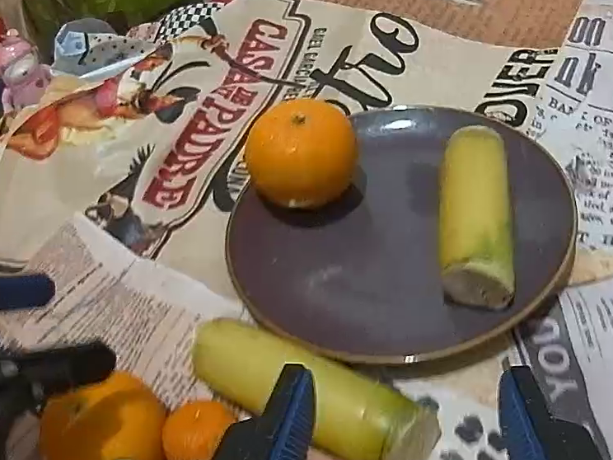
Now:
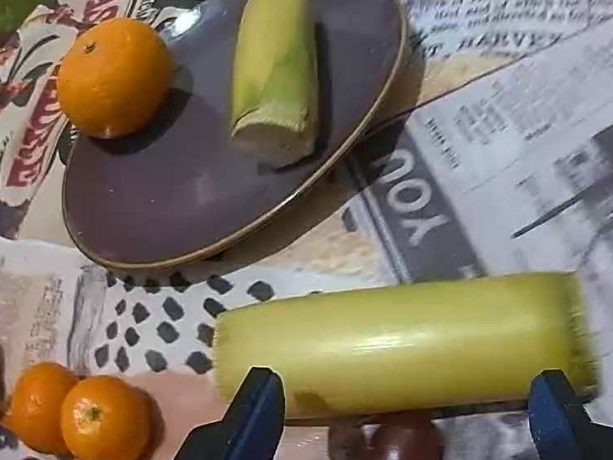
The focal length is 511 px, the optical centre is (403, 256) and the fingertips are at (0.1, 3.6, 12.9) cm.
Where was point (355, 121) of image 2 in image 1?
[537, 290]
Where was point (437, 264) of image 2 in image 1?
[567, 417]
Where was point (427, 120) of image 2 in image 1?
[575, 301]
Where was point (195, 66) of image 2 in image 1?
[368, 167]
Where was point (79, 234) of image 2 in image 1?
[247, 295]
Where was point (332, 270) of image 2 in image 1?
[488, 402]
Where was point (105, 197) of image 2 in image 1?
[269, 264]
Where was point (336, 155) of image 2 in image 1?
[520, 315]
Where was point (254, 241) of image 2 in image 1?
[432, 363]
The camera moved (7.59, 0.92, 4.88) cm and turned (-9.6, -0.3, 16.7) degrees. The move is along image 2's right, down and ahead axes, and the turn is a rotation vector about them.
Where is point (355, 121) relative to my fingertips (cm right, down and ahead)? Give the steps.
Same point in image 1: (537, 290)
Lens distortion: small
Corrected for the turn = (537, 290) rotated by (9.6, 0.3, -16.7) degrees = (533, 164)
Parallax in x = 533 − 355 = 178 px
Pixels from centre = 533 − 403 = 130 px
Depth = (focal length × move right − pixels from centre × move ahead) ÷ parallax = (511 × 7.59 − 130 × 4.88) ÷ 178 = (3878.49 − 634.4) ÷ 178 = 3244.09 ÷ 178 = 18.2 cm
Right of the camera ≈ -1.8 cm
Down from the camera ≈ -5.0 cm
Offset = (right, down, depth) − fingertips = (-1.8, -5.0, 18.2) − (0.1, 3.6, 12.9) = (-1.9, -8.6, 5.3) cm
Between the fingers? no
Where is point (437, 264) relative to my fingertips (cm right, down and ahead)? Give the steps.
Same point in image 1: (567, 417)
Lens distortion: too large to triangulate
Depth by eye ≈ 17.1 cm
Right of the camera = (x − centre x) × depth ÷ focal length = (437 − 403) × 17.1 ÷ 511 = 1.1 cm
Down from the camera = (y − centre y) × depth ÷ focal length = (264 − 256) × 17.1 ÷ 511 = 0.3 cm
Offset = (right, down, depth) − fingertips = (1.1, 0.3, 17.1) − (0.1, 3.6, 12.9) = (1.0, -3.3, 4.2) cm
Between the fingers? no
